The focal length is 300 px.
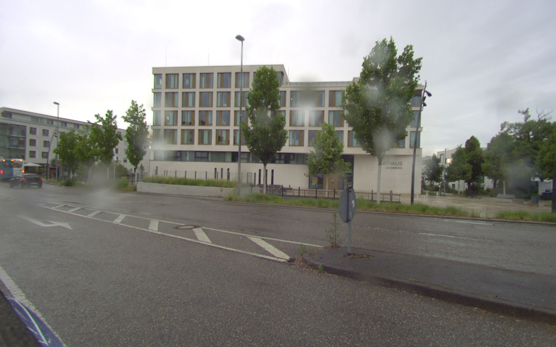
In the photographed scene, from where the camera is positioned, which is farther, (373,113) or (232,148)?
(232,148)

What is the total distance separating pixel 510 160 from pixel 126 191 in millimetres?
38720

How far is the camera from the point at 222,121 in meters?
54.1

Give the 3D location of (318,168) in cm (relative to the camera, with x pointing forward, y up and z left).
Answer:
(2843, 43, -380)

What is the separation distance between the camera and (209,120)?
54.0m

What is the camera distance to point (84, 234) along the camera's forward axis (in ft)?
25.7

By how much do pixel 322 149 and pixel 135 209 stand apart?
740 inches

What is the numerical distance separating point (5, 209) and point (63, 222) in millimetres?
6265

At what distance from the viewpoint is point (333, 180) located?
2118 inches

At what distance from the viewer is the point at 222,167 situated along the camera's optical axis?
53.4 metres

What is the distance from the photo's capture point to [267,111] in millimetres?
18491

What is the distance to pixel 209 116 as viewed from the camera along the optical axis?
5404 centimetres

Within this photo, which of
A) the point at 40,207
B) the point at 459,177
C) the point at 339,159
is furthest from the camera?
the point at 459,177

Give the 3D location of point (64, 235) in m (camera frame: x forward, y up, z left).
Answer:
(7.57, -1.51, 5.35)

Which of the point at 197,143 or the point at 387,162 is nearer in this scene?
the point at 387,162

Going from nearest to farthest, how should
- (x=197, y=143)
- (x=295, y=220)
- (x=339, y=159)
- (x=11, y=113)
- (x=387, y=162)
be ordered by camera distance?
(x=295, y=220), (x=339, y=159), (x=387, y=162), (x=197, y=143), (x=11, y=113)

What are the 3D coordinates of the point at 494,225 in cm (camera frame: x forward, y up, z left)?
(956, -157, -676)

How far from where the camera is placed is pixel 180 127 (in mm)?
54328

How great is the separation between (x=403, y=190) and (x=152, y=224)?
46.9m

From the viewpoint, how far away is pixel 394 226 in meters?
9.25

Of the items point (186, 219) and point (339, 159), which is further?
point (339, 159)

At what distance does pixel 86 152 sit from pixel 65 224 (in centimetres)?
2680

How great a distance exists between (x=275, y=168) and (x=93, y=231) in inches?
1781
